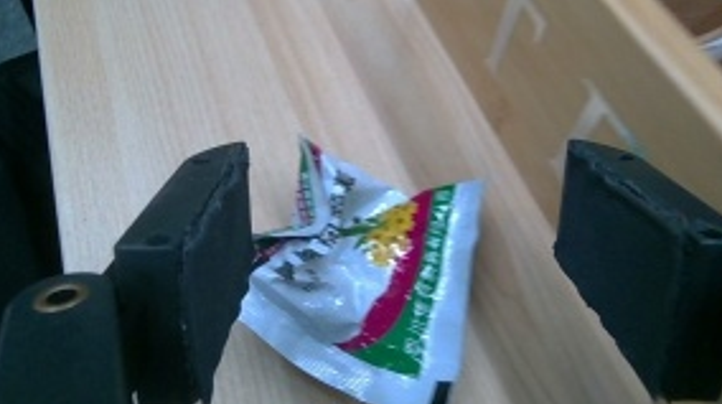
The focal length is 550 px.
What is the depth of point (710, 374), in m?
0.073
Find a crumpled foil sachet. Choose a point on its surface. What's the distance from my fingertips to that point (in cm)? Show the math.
Where the fingertips would meet: at (403, 182), depth: about 11.2 cm
Crumpled foil sachet: at (369, 275), depth: about 15.3 cm
Forward = object depth - fingertip depth = 15.3 - 11.2 = 4.1 cm
Right of the fingertips: about -0.6 cm
Down from the fingertips: about 2.9 cm
Total distance = sqrt(forward^2 + right^2 + down^2) = sqrt(4.1^2 + (-0.6)^2 + 2.9^2) = 5.1 cm
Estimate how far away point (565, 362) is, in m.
0.154
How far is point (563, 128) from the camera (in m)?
0.162
